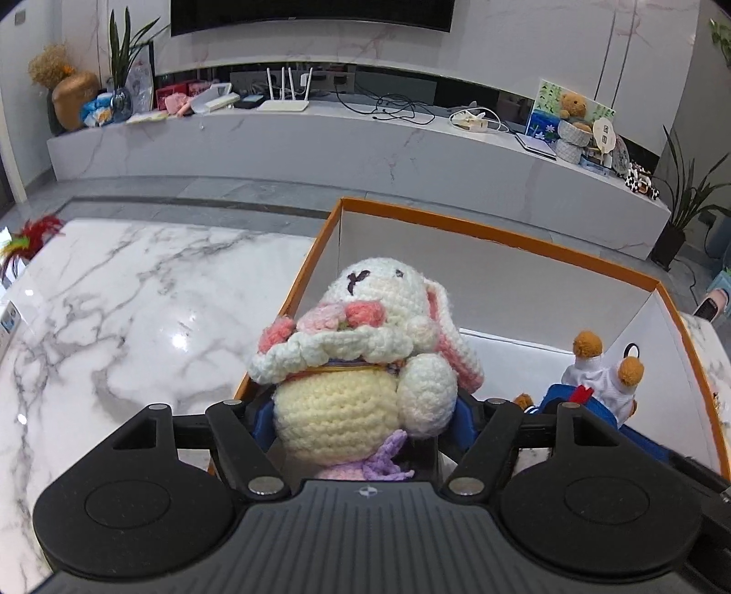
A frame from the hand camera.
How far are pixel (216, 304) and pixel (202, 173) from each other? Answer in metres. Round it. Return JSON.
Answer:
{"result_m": 1.32}
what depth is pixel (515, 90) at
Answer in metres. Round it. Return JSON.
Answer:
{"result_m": 1.13}
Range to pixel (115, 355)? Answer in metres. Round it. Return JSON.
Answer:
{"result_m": 0.25}
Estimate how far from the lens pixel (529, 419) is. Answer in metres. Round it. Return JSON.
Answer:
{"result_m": 0.09}
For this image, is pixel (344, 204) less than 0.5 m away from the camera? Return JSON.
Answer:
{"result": true}
